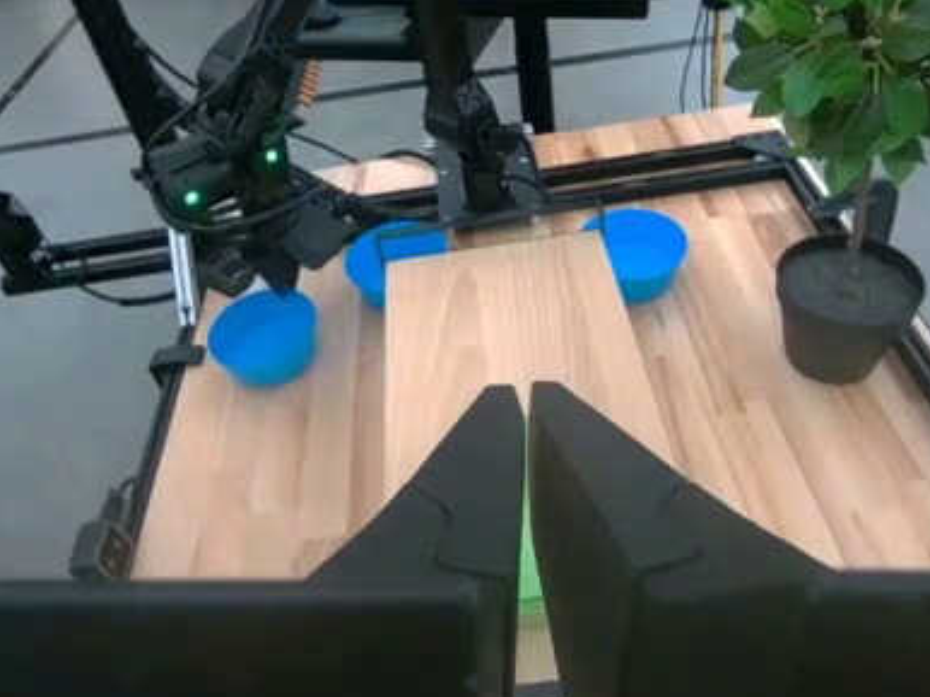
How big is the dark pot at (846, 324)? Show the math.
Real size: about 11.1 cm
Opposite edges: (850, 259), (850, 382)
Size in pixels = 382 - 259 = 123 px
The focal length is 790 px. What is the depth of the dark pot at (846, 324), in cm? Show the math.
Depth = focal length * real size / size in pixels = 790 * 11.1 / 123 = 71.3 cm
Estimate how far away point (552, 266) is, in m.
0.678
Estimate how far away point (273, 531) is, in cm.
69.2
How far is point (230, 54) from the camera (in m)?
0.681
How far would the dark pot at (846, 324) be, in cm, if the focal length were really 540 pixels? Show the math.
Depth = focal length * real size / size in pixels = 540 * 11.1 / 123 = 48.7 cm
